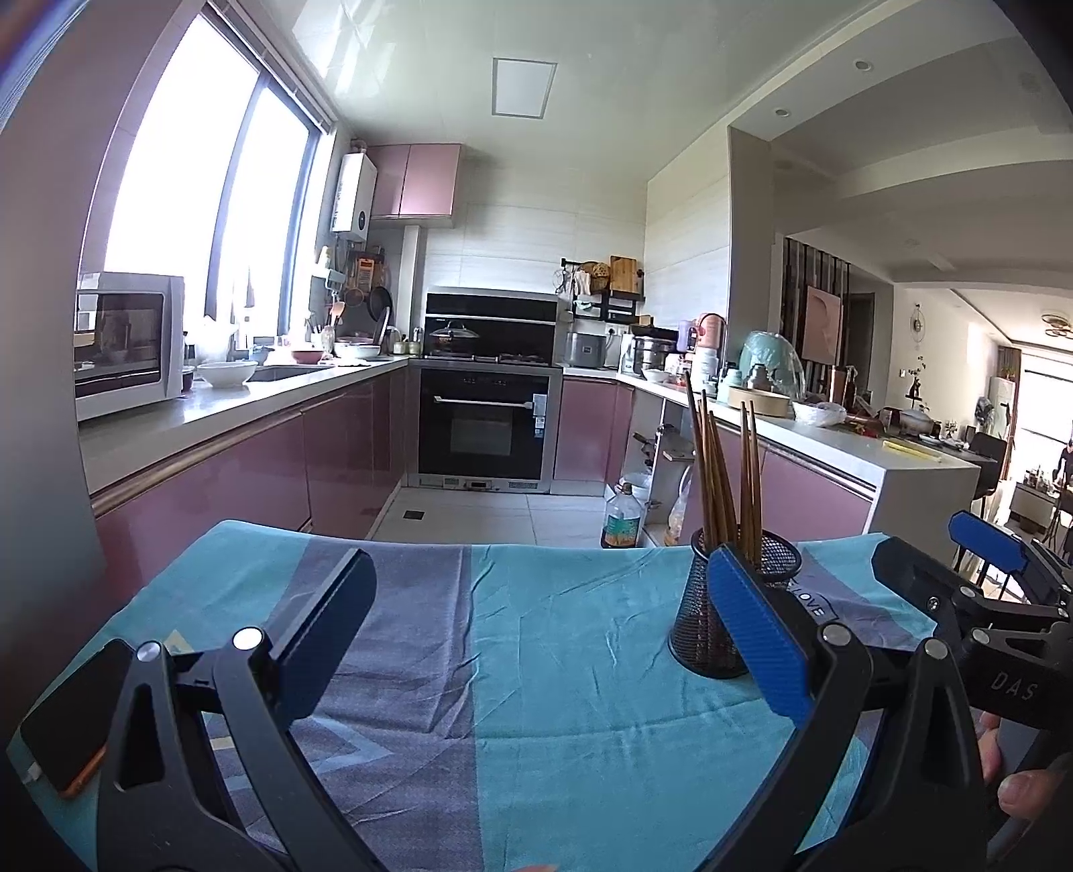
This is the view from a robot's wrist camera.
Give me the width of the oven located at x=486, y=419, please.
84.4 cm
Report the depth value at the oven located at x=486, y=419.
247.3 cm
